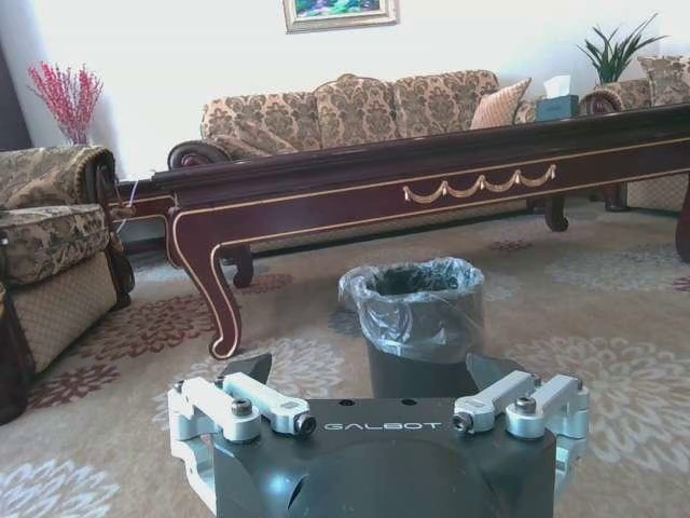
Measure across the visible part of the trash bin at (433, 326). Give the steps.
True span ≈ 20.6 cm
Endpoints: (360, 326), (483, 326)
Span in pixels = 483 - 360 = 123 px
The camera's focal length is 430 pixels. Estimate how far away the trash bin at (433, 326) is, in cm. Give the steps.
Depth = focal length × true span / span in pixels = 430 × 20.6 / 123 = 72.0 cm
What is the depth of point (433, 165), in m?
1.142
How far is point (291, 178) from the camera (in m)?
1.077
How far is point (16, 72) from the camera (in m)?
2.721
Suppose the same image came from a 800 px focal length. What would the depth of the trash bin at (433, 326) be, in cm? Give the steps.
Depth = focal length × true span / span in pixels = 800 × 20.6 / 123 = 134.0 cm
